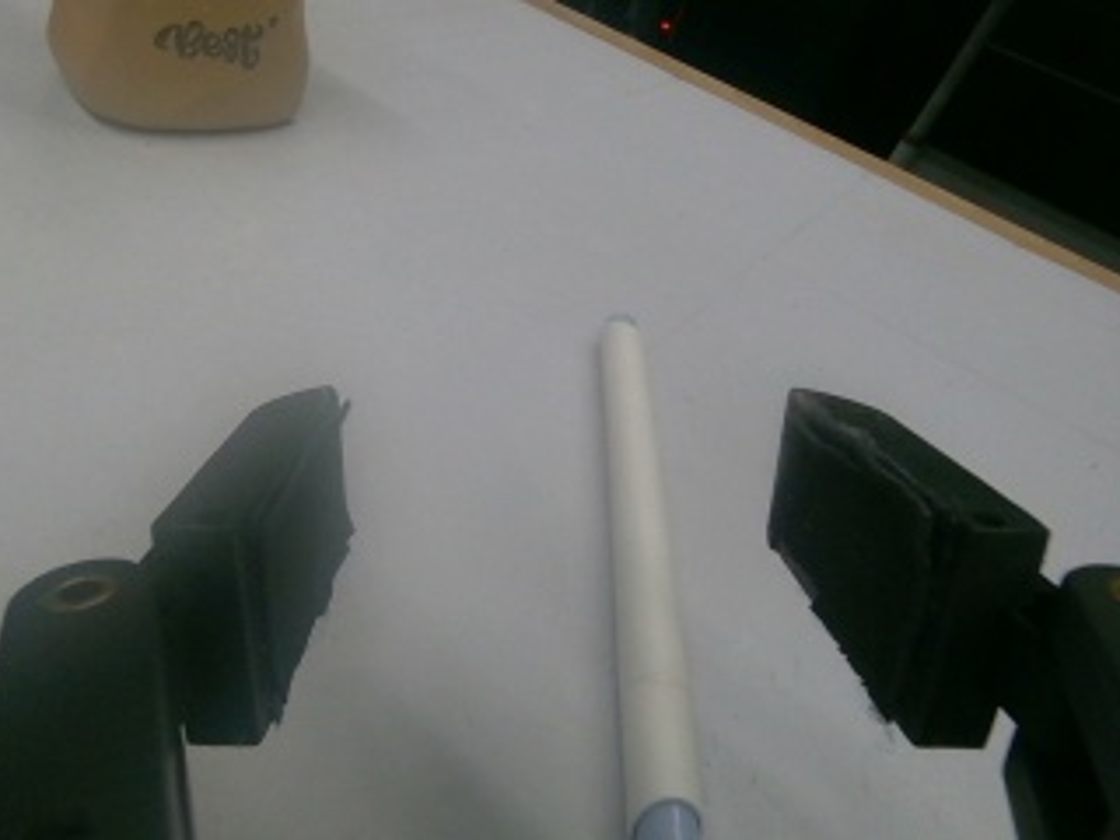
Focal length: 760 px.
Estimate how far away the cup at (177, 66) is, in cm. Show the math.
Physical span ~ 8.0 cm
Edges: (57, 66), (306, 66)
Span in pixels = 306 - 57 = 249 px
Distance from the camera = focal length * physical span / span in pixels = 760 * 8.0 / 249 = 24.4 cm
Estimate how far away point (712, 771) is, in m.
0.140
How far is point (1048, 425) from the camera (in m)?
0.257
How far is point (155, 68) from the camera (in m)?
0.241
